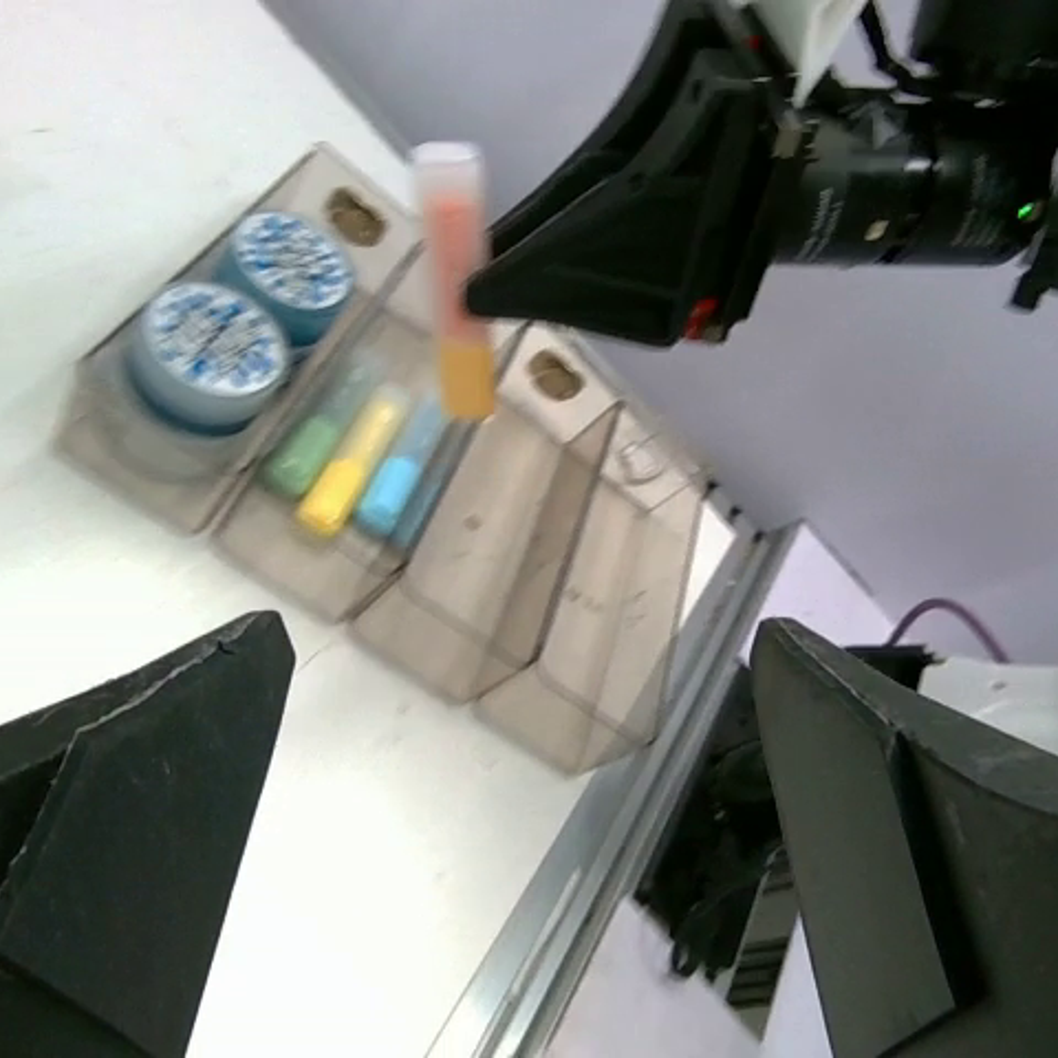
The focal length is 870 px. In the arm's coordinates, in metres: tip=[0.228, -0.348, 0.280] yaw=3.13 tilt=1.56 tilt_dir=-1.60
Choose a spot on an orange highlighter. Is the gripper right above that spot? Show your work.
Orange highlighter: at (448, 170)
Spot straight below the gripper: (104, 933)
Gap right in the picture ≈ -0.010 m (as if seen from straight overhead; perspective puts the point's pixel right of the landing spot)
Gap up in the picture ≈ 0.190 m
Picture right, in the arm's axes = (cos(yaw), sin(yaw)) = (cos(3.13), sin(3.13)) = (-1.000, 0.012)
Picture up, in the arm's axes = (-sin(yaw), cos(yaw)) = (-0.012, -1.000)
Move = gap right × picture right + gap up × picture up = -0.010 × (-1.000, 0.012) + 0.190 × (-0.012, -1.000) = (0.008, -0.190) m
Target = tip + move = (0.228, -0.348) + (0.008, -0.190) = (0.236, -0.538) m
Distance to move = √(0.008² + (-0.190)²) = 0.190 m
Lined up (within 0.02 m)? 0.190 ≥ 0.02, so no
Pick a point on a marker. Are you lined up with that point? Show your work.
Marker: at (331, 501)
Spot straight below the gripper: (104, 933)
Gap right in the picture ≈ 0.041 m
Gap up in the picture ≈ 0.207 m
Picture right, in the arm's axes = (cos(yaw), sin(yaw)) = (cos(3.13), sin(3.13)) = (-1.000, 0.012)
Picture up, in the arm's axes = (-sin(yaw), cos(yaw)) = (-0.012, -1.000)
Move = gap right × picture right + gap up × picture up = 0.041 × (-1.000, 0.012) + 0.207 × (-0.012, -1.000) = (-0.043, -0.207) m
Target = tip + move = (0.228, -0.348) + (-0.043, -0.207) = (0.185, -0.555) m
Distance to move = √((-0.043)² + (-0.207)²) = 0.211 m
Lined up (within 0.02 m)? 0.211 ≥ 0.02, so no
